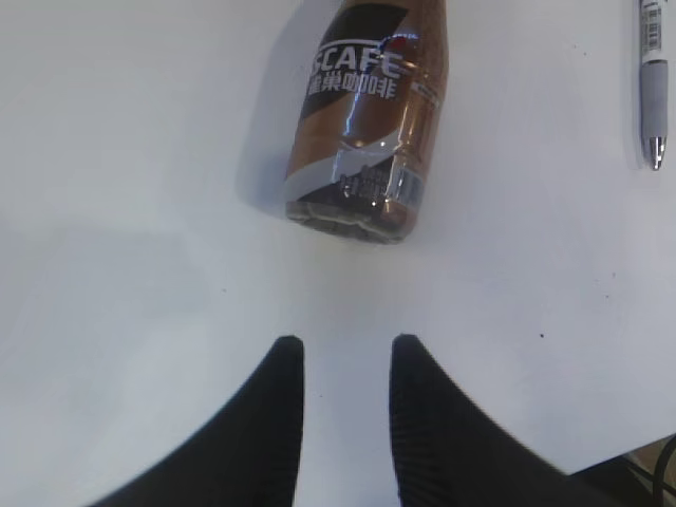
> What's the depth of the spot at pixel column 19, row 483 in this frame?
The spot at pixel column 19, row 483 sits about 22.7 centimetres away.
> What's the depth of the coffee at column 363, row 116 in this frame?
The coffee at column 363, row 116 sits about 19.4 centimetres away.
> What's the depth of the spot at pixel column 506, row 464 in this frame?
The spot at pixel column 506, row 464 sits about 7.0 centimetres away.
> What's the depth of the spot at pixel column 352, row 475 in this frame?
The spot at pixel column 352, row 475 sits about 24.6 centimetres away.
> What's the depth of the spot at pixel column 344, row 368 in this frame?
The spot at pixel column 344, row 368 sits about 24.8 centimetres away.
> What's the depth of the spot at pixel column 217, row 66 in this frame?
The spot at pixel column 217, row 66 sits about 24.7 centimetres away.
